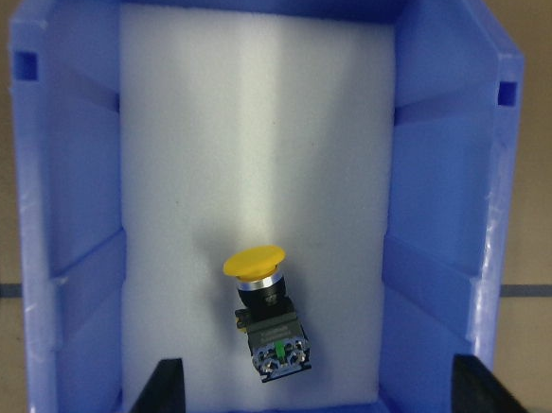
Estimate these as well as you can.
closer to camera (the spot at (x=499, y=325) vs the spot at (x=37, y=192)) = spot at (x=37, y=192)
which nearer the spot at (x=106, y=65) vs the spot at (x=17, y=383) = spot at (x=106, y=65)
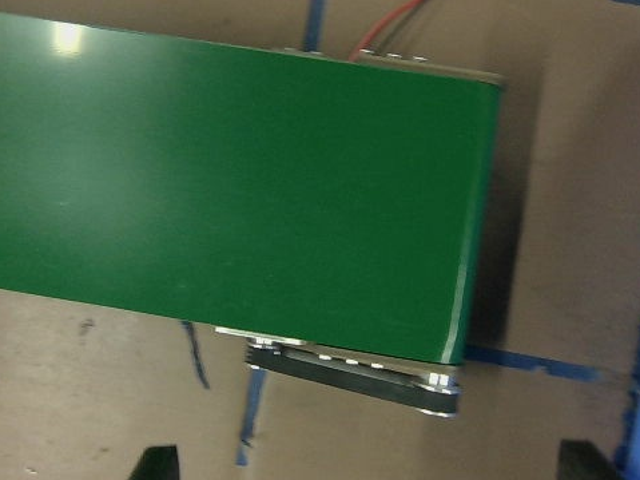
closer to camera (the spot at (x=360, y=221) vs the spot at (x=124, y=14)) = spot at (x=360, y=221)
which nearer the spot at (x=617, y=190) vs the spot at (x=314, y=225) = spot at (x=314, y=225)
